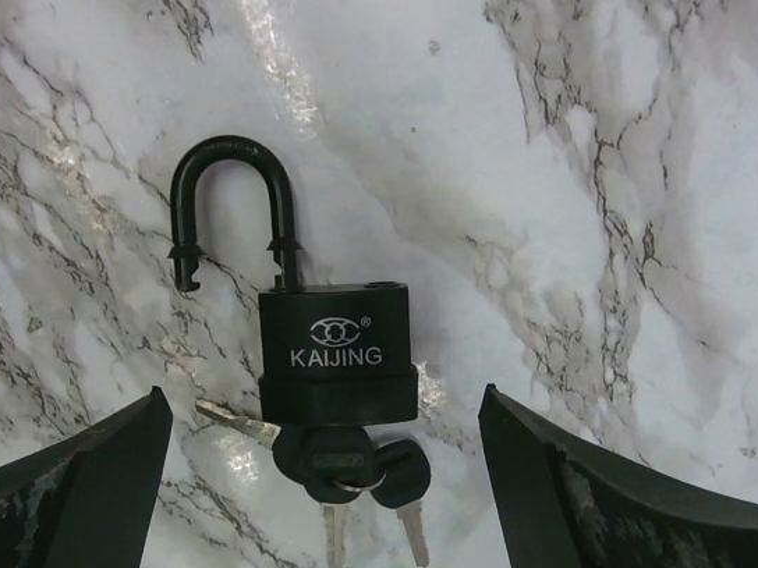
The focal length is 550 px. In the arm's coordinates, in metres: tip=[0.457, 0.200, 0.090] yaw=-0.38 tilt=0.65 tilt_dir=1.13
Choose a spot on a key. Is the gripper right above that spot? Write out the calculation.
Key: pixel (404, 462)
Where the gripper would land: (321, 368)
Gap right in the image ≈ 0.032 m
Gap up in the image ≈ -0.045 m
Image right, in the arm's axes = (cos(yaw), sin(yaw)) = (cos(-0.38), sin(-0.38)) = (0.929, -0.371)
Image up, in the arm's axes = (-sin(yaw), cos(yaw)) = (0.371, 0.929)
Move = gap right × image right + gap up × image up = 0.032 × (0.929, -0.371) + (-0.045) × (0.371, 0.929) = (0.013, -0.054) m
Goal = tip + move = (0.457, 0.200) + (0.013, -0.054) = (0.470, 0.146) m
Distance to move = √(0.013² + (-0.054)²) = 0.056 m
Lined up (within 0.02 m)? 0.056 ≥ 0.02, so no
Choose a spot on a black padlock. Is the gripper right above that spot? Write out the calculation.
Black padlock: pixel (339, 369)
Where the gripper would land: (321, 368)
Gap right in the image ≈ 0.006 m
Gap up in the image ≈ -0.001 m
Image right, in the arm's axes = (cos(yaw), sin(yaw)) = (cos(-0.38), sin(-0.38)) = (0.929, -0.371)
Image up, in the arm's axes = (-sin(yaw), cos(yaw)) = (0.371, 0.929)
Move = gap right × image right + gap up × image up = 0.006 × (0.929, -0.371) + (-0.001) × (0.371, 0.929) = (0.005, -0.003) m
Goal = tip + move = (0.457, 0.200) + (0.005, -0.003) = (0.462, 0.197) m
Distance to move = √(0.005² + (-0.003)²) = 0.006 m
Lined up (within 0.02 m)? 0.006 < 0.02, so yes
